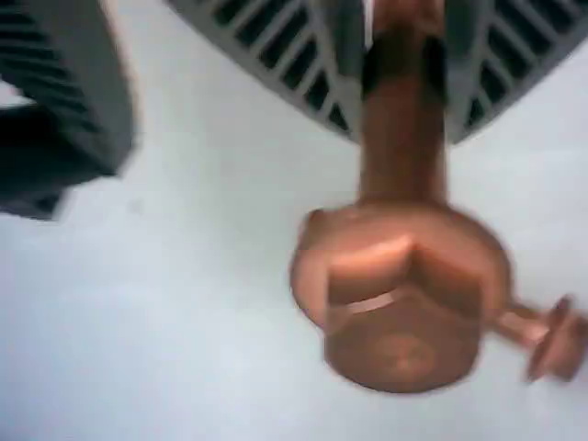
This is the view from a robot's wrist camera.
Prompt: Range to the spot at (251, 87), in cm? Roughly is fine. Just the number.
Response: 21

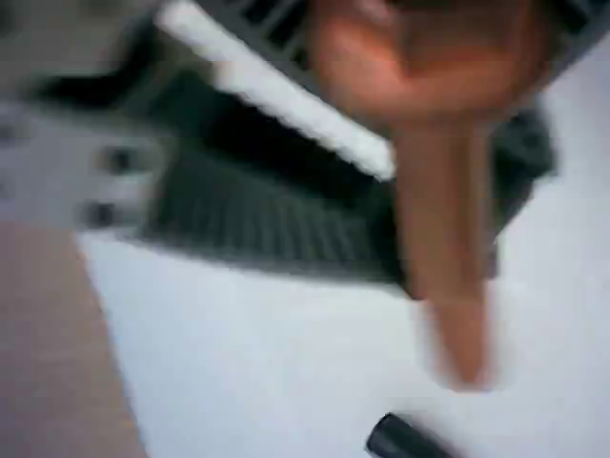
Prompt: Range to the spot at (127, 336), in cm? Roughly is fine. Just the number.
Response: 25

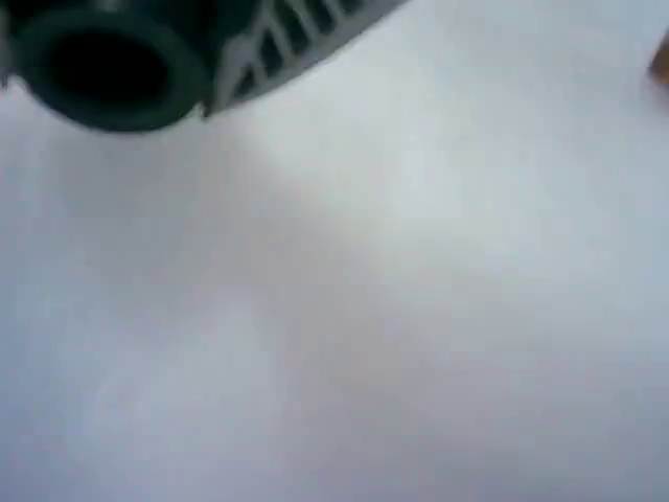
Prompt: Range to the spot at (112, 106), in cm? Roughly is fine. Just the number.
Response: 8

